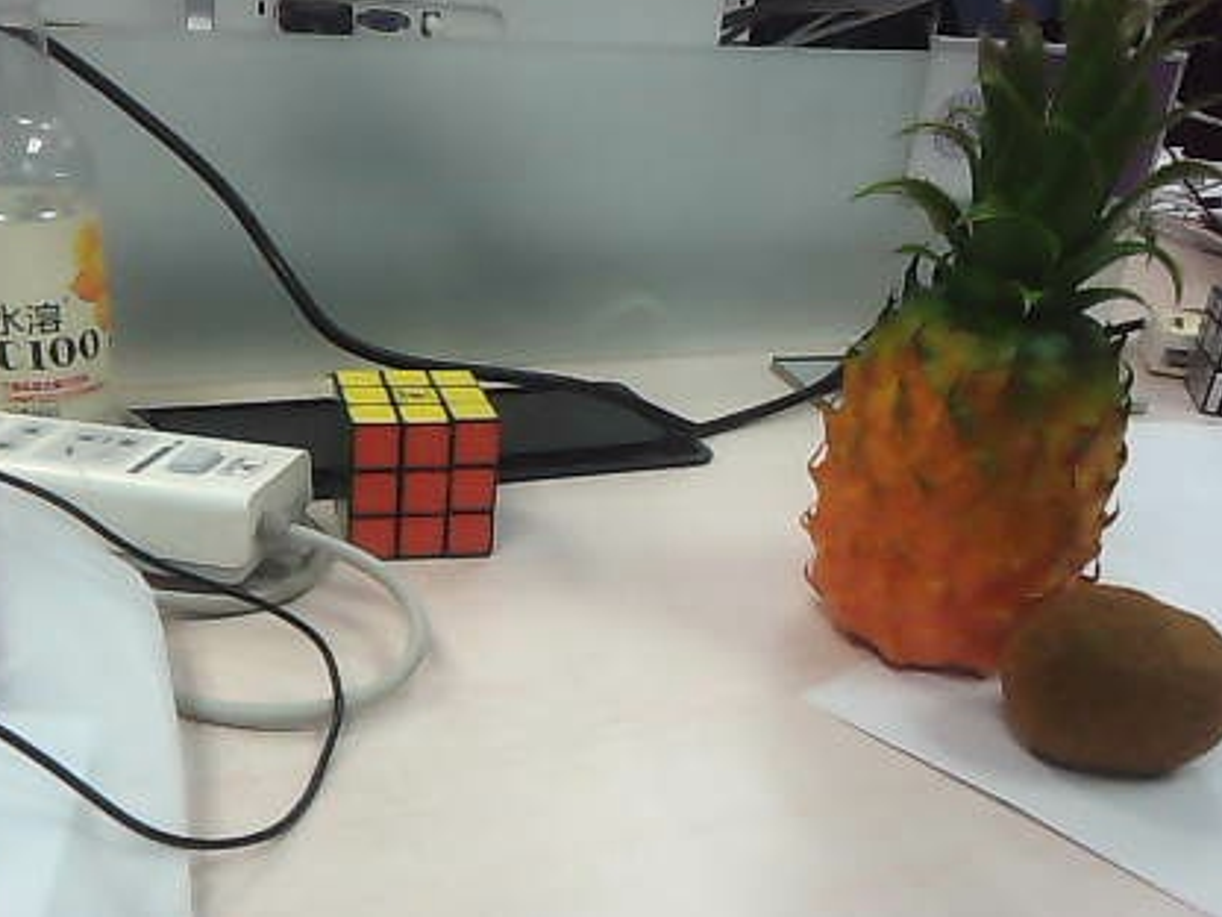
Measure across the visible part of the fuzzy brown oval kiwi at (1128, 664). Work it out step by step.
True size ~ 5.7 cm
Edges: (1092, 773), (1151, 597)
Size in the image = sqrt((1151 - 1092)**2 + (773 - 597)**2) = 186 px
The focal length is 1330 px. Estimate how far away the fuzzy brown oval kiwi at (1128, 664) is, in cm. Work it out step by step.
Distance from the camera = focal length * true size / size in the image = 1330 * 5.7 / 186 = 40.8 cm
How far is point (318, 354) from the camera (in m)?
0.703
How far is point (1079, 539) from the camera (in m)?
0.437
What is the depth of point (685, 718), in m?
0.435
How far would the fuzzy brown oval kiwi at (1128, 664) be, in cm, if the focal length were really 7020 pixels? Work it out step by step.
Distance from the camera = focal length * true size / size in the image = 7020 * 5.7 / 186 = 215.1 cm
